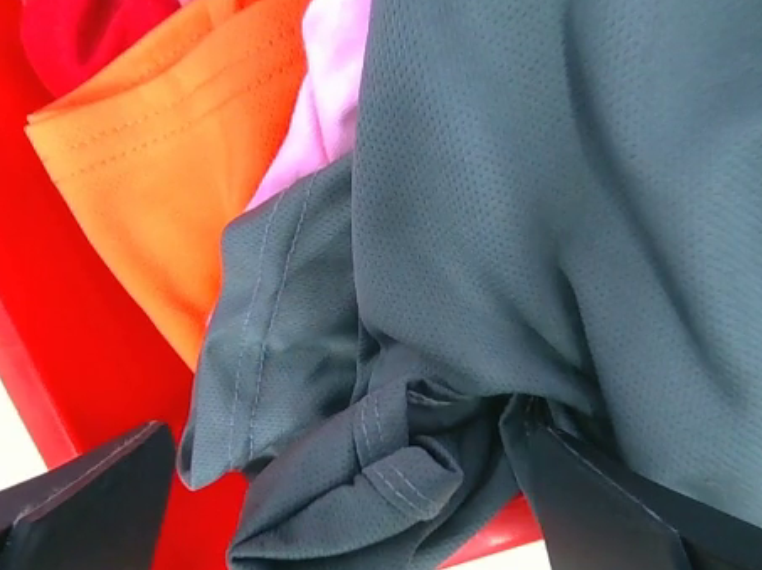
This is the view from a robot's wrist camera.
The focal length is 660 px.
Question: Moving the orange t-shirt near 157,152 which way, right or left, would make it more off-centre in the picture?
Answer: Left

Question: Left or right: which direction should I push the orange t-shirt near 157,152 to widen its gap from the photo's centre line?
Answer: Left

